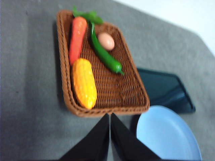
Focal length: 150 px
The horizontal and vertical correction to target the pale egg @ (x=106, y=41) is 0.013 m left and 0.023 m up.
Seen from the wrist camera, the brown woven wicker basket @ (x=134, y=88) is offset from the fingertips by 0.062 m right.
The alignment correction needed for the red-orange carrot @ (x=76, y=39) in the gripper's frame is 0.083 m left and 0.034 m up.
The side-to-side move that centers the gripper on the long green pepper @ (x=103, y=53) is 0.020 m left.
Seen from the wrist camera, the glossy orange-yellow toy corn cob @ (x=84, y=83) is offset from the fingertips by 0.051 m left.
